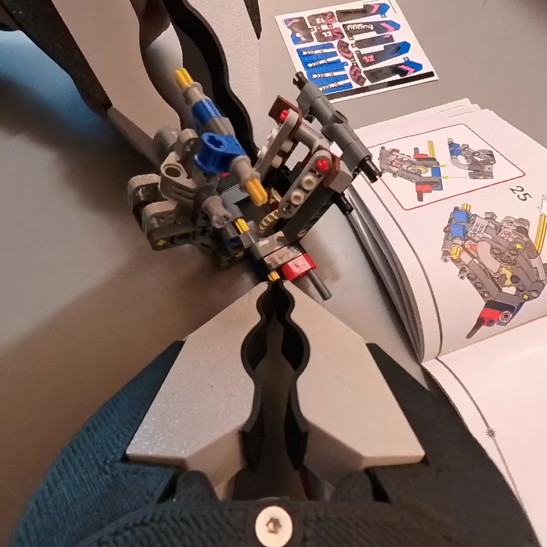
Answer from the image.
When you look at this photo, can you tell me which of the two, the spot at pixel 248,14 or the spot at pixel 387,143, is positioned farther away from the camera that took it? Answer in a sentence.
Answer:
The spot at pixel 387,143 is further away.
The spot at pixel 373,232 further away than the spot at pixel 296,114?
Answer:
yes
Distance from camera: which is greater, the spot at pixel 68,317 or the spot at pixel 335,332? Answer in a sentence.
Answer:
The spot at pixel 68,317 is more distant.
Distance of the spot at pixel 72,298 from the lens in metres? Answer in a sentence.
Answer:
It's roughly 0.154 meters from the lens.
